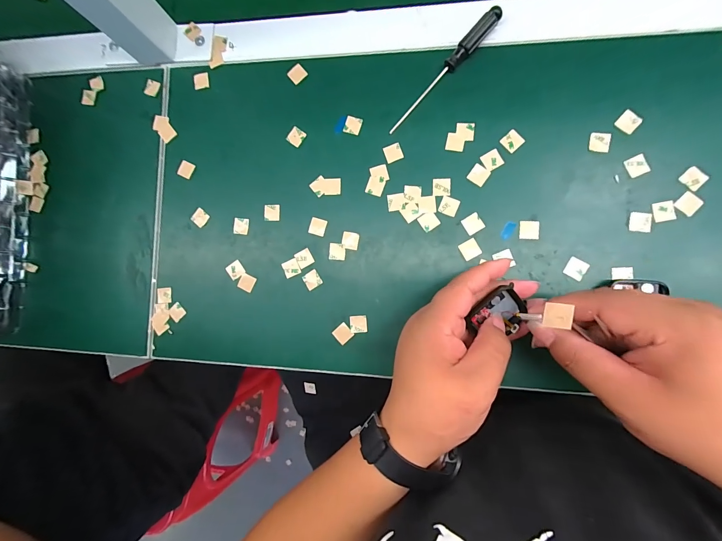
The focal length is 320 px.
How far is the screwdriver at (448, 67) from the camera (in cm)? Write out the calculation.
Opposite edges: (500, 8), (389, 132)
True span across the view ≈ 14.6 cm
Apparent span = √((500 - 389)² + (132 - 8)²) = 166 px
Distance from the camera = focal length · true span / apparent span = 320 · 14.6 / 166 = 28.1 cm
